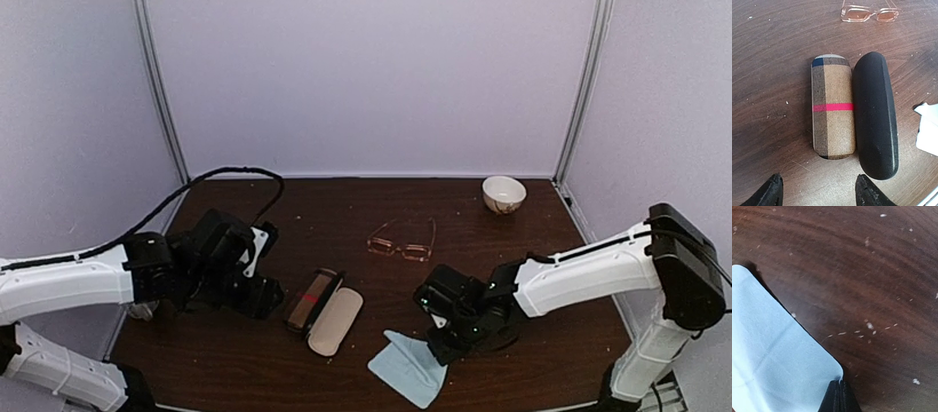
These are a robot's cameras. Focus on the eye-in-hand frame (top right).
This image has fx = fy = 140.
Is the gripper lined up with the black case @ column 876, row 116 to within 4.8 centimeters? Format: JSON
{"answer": false}
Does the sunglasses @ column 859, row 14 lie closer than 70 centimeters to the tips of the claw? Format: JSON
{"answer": true}
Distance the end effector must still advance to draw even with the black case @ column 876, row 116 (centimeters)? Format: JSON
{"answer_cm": 6.8}
